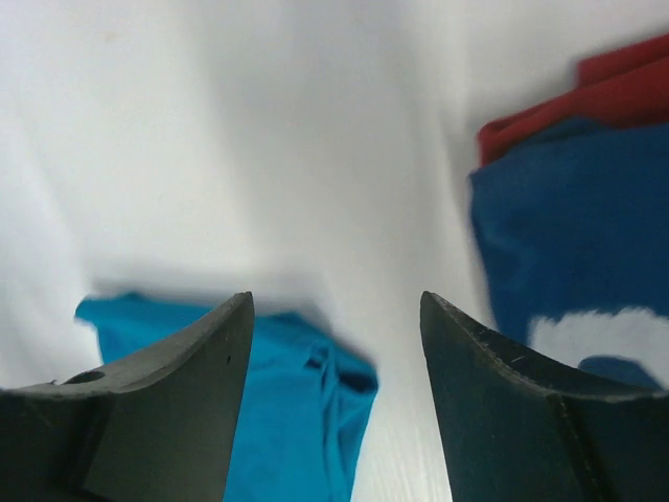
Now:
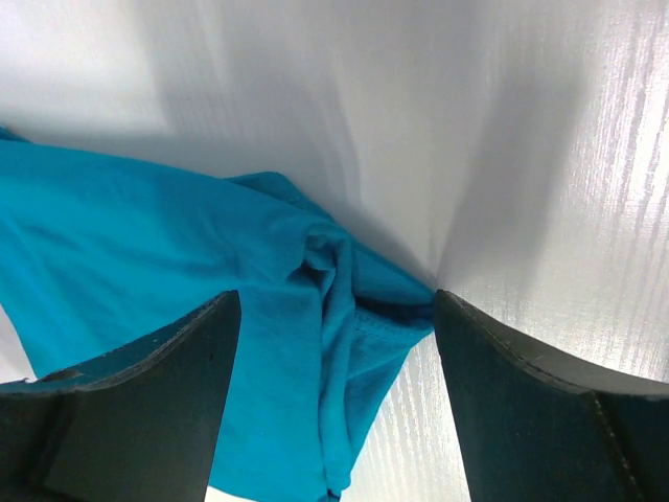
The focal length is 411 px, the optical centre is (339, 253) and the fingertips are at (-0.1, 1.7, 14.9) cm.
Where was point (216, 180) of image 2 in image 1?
[263, 318]
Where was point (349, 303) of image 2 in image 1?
[335, 378]
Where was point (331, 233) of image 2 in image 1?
[324, 342]
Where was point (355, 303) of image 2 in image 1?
[339, 378]
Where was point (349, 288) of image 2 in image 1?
[334, 369]
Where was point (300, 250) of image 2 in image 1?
[308, 351]
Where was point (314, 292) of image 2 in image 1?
[316, 373]
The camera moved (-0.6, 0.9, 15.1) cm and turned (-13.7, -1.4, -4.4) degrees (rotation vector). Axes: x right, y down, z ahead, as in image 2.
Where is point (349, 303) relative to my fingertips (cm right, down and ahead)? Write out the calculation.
In image 1: (335, 378)
Lens distortion: too large to triangulate
Depth: about 15.1 cm
Right of the camera = (x - centre x) * depth / focal length = (349 - 339) * 15.1 / 411 = 0.4 cm
Down from the camera = (y - centre y) * depth / focal length = (303 - 253) * 15.1 / 411 = 1.8 cm
From the fingertips = (right, down, depth) - fingertips = (0.4, 1.8, 15.1) - (-0.1, 1.7, 14.9) = (0.5, 0.1, 0.2) cm
Between the fingers? yes
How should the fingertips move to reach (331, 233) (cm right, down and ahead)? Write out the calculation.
In image 1: (324, 342)
Lens distortion: too large to triangulate
Depth: about 14.0 cm
Right of the camera = (x - centre x) * depth / focal length = (331 - 339) * 14.0 / 411 = -0.3 cm
Down from the camera = (y - centre y) * depth / focal length = (233 - 253) * 14.0 / 411 = -0.7 cm
From the fingertips = (right, down, depth) - fingertips = (-0.3, -0.7, 14.0) - (-0.1, 1.7, 14.9) = (-0.2, -2.4, -0.9) cm
Between the fingers? no
